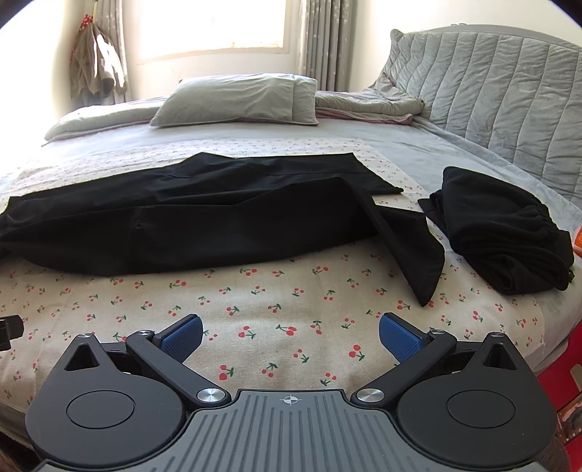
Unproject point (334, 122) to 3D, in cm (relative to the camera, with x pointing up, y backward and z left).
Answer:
(53.2, -100.8, -16.3)

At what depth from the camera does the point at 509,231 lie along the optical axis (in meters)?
0.287

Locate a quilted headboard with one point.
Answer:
[501, 91]

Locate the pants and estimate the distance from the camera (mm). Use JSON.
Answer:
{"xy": [188, 221], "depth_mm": 305}

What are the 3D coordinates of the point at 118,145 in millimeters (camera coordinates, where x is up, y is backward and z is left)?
(364, -725, 595)

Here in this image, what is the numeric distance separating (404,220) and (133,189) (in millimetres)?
430

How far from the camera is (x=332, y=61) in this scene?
6.644 feet

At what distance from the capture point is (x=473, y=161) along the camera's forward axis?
2.581 ft

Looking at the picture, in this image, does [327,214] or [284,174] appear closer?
[327,214]

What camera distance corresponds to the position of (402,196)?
48.7 cm

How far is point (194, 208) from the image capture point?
0.312 metres

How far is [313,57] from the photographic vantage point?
196.9 cm

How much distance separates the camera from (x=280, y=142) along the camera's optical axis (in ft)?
2.345

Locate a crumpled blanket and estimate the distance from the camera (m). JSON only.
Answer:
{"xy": [367, 105], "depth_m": 1.117}

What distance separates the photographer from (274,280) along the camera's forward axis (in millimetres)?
280

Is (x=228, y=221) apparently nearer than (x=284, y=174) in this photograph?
Yes

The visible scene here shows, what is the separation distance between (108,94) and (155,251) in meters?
2.442

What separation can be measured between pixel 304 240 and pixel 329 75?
244.5 cm

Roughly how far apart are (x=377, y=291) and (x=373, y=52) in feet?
7.364

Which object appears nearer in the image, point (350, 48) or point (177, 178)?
point (177, 178)
